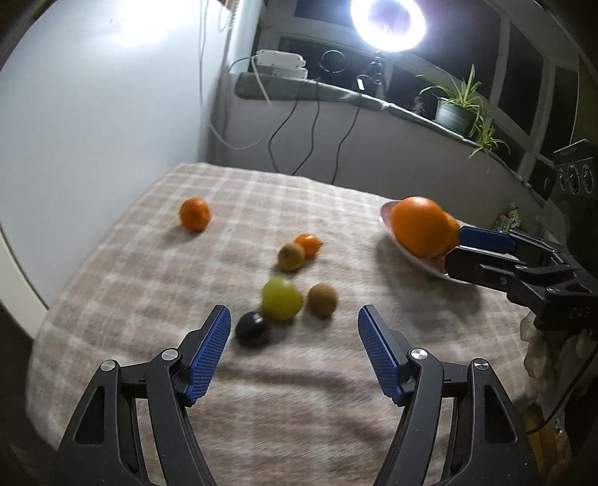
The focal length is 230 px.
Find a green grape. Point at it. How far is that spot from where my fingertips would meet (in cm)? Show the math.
Where the fingertips would meet: pixel (294, 308), depth: about 13.1 cm
Green grape: pixel (281, 297), depth: about 16.8 cm
Forward = object depth - fingertip depth = 16.8 - 13.1 = 3.7 cm
Right of the fingertips: about -1.0 cm
Down from the fingertips: about 0.2 cm
Straight-line distance = sqrt(forward^2 + right^2 + down^2) = sqrt(3.7^2 + (-1.0)^2 + 0.2^2) = 3.8 cm
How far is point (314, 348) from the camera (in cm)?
16.2
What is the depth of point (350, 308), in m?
0.199
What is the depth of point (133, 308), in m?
0.151
